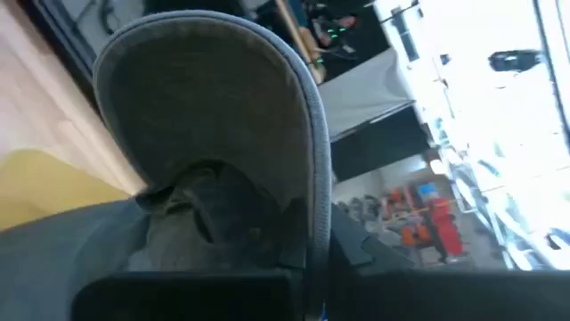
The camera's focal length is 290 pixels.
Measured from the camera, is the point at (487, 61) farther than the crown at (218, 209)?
Yes.

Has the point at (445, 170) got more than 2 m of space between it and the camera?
Yes.

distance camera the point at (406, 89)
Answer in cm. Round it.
460 cm.

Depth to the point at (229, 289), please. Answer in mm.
35 mm.

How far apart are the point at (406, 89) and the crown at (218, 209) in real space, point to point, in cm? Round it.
502 cm.

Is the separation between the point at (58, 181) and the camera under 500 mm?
Yes.

